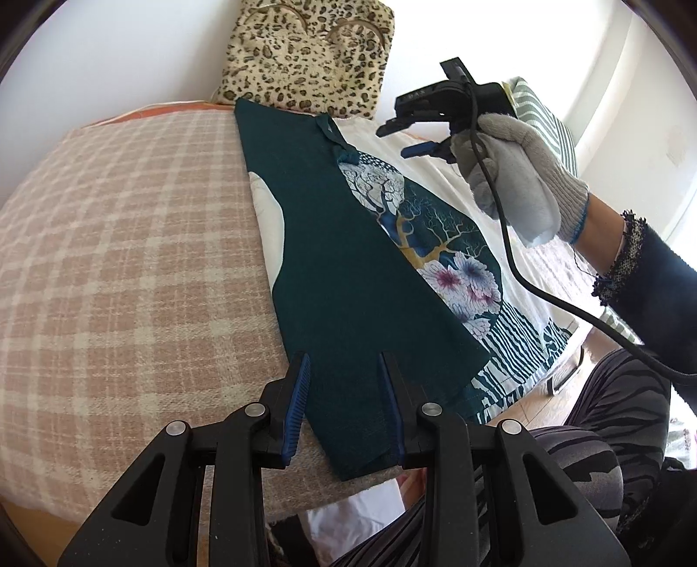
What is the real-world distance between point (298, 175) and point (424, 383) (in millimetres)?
230

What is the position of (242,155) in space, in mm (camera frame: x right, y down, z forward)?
(-119, -158, 273)

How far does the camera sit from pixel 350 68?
1.476ft

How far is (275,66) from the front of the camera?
15.80 inches

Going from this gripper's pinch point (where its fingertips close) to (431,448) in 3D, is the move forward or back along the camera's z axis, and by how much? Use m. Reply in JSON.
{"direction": "back", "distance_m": 0.067}

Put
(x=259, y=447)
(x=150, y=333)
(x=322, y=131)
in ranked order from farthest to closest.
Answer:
(x=322, y=131), (x=150, y=333), (x=259, y=447)

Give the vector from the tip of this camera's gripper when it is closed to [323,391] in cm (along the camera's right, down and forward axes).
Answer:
(-1.0, 1.9, 0.3)

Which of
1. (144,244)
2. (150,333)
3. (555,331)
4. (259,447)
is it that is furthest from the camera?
(555,331)

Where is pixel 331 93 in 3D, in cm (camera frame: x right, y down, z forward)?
(-2.6, -43.0, 47.6)

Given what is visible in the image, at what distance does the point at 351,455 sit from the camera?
0.369 feet

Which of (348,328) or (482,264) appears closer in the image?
(348,328)

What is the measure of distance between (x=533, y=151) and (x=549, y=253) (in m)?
0.347

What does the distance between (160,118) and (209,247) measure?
384 millimetres

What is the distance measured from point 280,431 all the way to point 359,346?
3.61 inches

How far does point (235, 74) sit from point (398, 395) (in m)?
0.609

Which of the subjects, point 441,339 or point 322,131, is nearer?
point 441,339

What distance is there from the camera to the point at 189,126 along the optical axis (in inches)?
12.04

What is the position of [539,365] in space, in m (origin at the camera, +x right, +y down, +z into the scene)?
(0.188, 0.073, 0.198)

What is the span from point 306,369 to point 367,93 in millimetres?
623

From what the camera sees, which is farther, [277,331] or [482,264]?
[482,264]

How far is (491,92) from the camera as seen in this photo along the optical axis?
0.572 feet

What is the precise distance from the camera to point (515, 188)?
18.0 centimetres

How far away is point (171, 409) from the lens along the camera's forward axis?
4.06 inches

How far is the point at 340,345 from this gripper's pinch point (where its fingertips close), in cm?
2.3

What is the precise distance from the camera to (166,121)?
0.310 meters

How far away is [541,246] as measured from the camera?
16.54 inches

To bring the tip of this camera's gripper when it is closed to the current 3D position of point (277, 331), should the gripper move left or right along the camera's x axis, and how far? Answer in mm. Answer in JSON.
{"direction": "left", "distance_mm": 38}
